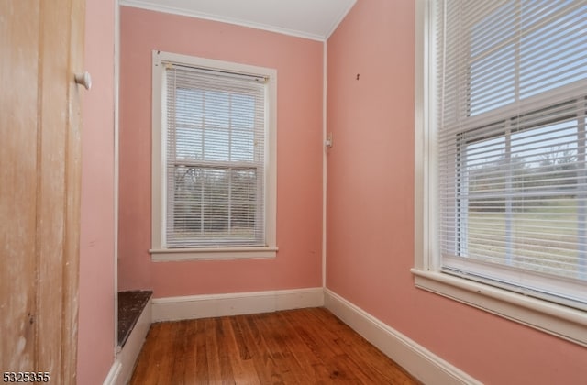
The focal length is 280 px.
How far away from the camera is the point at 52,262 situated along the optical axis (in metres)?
0.72

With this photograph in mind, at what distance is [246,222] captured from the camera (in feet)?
8.63

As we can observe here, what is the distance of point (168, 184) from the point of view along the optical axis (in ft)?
8.02

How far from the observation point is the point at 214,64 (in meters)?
2.52

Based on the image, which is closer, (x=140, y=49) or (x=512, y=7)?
(x=512, y=7)

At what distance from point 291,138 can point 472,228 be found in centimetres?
175

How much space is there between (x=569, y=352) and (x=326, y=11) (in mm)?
2678

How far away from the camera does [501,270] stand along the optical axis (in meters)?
1.26

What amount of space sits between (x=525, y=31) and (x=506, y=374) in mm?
1402

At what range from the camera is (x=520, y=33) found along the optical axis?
3.82 feet

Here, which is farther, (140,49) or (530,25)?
(140,49)

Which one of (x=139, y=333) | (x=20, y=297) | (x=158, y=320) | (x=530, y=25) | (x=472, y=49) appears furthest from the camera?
(x=158, y=320)

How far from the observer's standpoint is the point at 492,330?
4.02ft

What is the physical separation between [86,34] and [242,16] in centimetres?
179

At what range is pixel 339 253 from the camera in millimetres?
2516

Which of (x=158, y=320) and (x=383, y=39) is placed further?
(x=158, y=320)

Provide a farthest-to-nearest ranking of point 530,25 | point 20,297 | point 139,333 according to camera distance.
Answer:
point 139,333 > point 530,25 > point 20,297

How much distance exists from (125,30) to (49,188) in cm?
225

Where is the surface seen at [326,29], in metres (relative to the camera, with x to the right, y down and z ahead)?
(0.32, -1.56, 2.71)

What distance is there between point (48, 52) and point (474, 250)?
1741 mm

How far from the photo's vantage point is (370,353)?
1.86 m

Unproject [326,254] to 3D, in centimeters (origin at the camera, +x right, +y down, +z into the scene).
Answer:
(33, 60, 276)

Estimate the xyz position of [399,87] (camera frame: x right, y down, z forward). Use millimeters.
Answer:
(682, -676, 1822)
